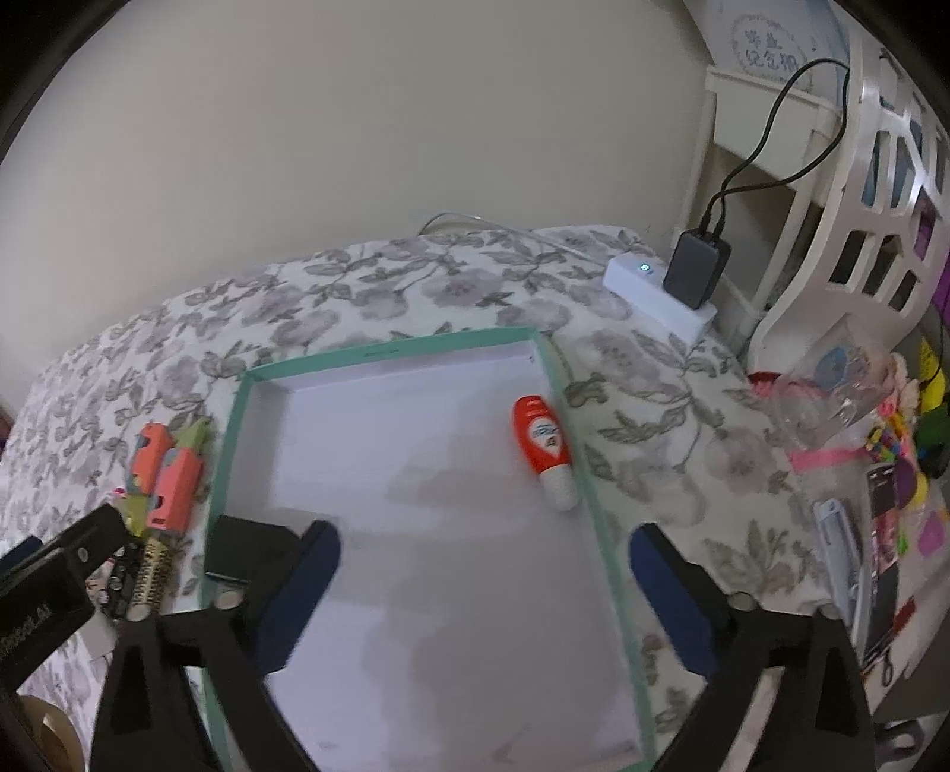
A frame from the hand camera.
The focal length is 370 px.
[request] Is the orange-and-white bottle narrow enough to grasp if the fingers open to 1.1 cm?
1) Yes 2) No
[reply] 2
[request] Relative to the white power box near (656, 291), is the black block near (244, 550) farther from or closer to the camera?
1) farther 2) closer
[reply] 2
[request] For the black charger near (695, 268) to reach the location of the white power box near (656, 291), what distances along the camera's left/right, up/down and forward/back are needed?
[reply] Left by 1.8 cm, down by 1.0 cm and forward by 4.5 cm
